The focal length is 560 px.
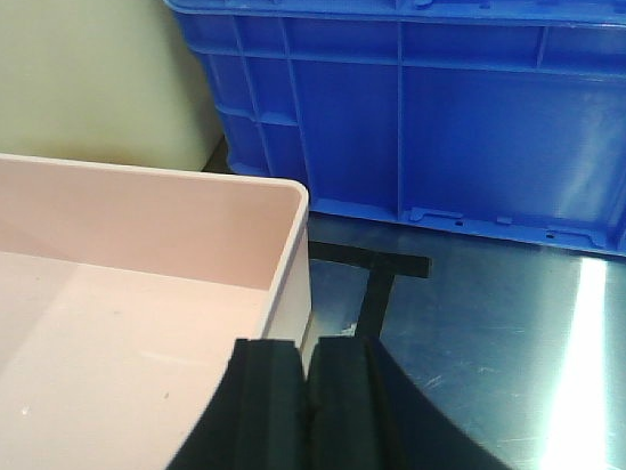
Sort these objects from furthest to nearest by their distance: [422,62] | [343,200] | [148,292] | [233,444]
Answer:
[343,200] → [148,292] → [422,62] → [233,444]

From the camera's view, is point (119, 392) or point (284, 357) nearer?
point (284, 357)

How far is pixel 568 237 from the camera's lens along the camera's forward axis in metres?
0.38

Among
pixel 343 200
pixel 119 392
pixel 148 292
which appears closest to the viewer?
pixel 119 392

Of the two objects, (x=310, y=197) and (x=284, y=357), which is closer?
(x=284, y=357)

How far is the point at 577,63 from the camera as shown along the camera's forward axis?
28.8 cm

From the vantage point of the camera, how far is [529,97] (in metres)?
0.31

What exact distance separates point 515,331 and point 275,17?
233mm

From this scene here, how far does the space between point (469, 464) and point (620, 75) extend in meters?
0.27

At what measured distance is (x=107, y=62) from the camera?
356 mm

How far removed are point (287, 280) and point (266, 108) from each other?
0.456 feet

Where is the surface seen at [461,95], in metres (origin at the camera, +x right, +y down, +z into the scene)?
(0.084, -0.079, 0.320)

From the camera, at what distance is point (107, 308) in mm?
384

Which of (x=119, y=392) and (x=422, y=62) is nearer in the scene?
(x=422, y=62)

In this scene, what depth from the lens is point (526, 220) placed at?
385 millimetres

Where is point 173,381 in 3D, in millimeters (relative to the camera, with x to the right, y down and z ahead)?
(-84, 89, 341)

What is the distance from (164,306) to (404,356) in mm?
161

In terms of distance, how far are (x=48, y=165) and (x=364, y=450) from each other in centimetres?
32.2

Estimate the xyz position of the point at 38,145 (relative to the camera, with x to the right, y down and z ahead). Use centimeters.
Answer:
(-21.3, -7.0, 43.6)

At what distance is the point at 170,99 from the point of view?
15.65 inches

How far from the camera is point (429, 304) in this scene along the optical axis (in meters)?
0.37

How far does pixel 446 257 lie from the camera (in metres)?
0.39
